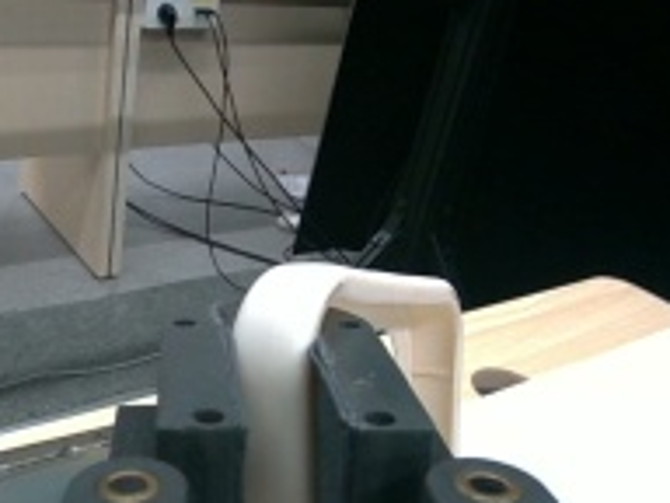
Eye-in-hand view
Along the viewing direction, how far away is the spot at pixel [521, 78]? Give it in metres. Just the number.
1.43
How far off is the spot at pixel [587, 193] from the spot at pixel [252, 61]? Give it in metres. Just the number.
0.75
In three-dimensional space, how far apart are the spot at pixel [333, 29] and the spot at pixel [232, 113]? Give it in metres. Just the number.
0.30
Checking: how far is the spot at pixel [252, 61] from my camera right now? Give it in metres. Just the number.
1.69
